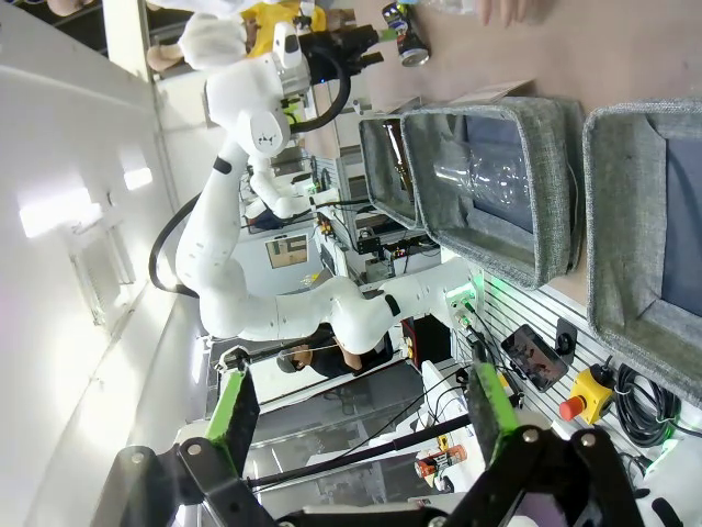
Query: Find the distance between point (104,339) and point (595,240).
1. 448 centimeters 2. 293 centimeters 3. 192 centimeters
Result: 2. 293 centimeters
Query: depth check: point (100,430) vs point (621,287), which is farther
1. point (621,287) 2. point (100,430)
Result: 2. point (100,430)
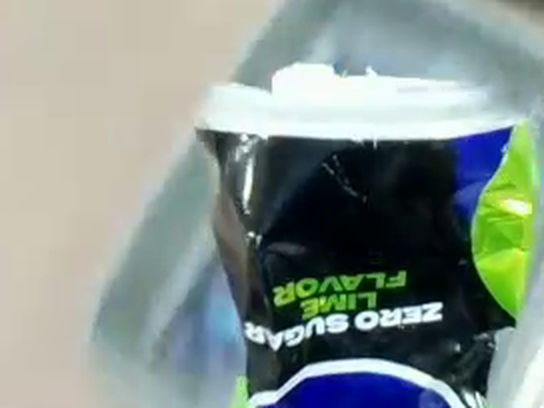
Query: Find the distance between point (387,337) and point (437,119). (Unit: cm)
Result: 3 centimeters
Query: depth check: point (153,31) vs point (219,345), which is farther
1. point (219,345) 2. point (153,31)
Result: 2. point (153,31)
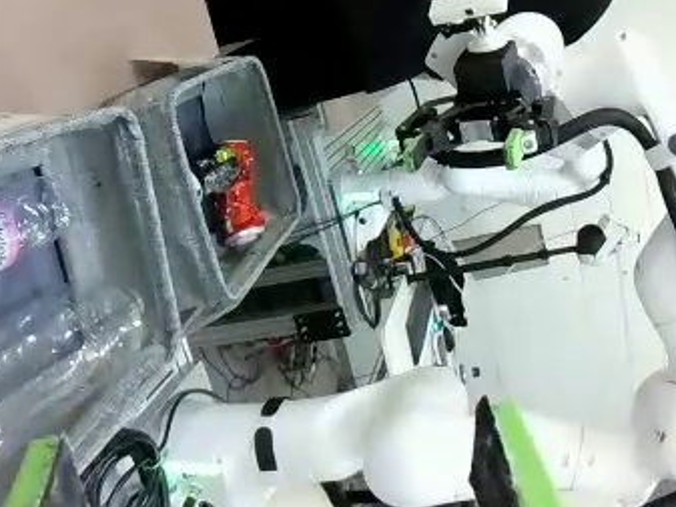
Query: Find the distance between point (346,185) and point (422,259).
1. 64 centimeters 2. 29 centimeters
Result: 1. 64 centimeters
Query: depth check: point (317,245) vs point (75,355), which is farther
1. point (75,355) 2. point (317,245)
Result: 2. point (317,245)
